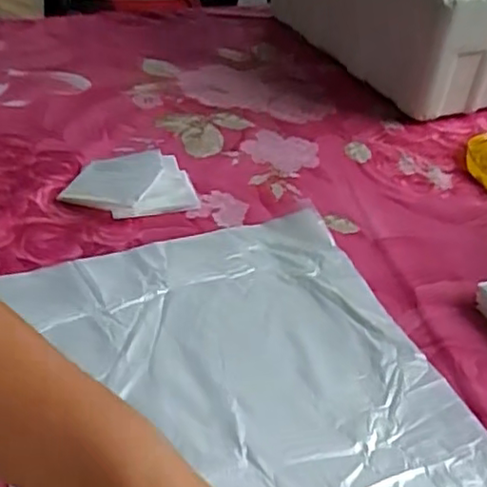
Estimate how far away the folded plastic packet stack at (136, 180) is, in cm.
64.8
